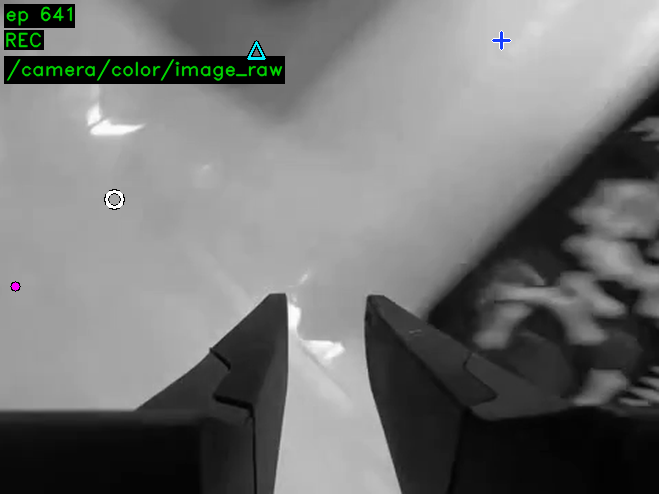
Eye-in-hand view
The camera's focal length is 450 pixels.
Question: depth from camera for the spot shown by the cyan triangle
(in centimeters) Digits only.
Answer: 25.9

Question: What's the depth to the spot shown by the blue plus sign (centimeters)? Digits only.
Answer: 24.3

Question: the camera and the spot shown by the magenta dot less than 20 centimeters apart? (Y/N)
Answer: N.

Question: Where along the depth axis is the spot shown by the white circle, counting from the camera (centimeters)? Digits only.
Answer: 26.9

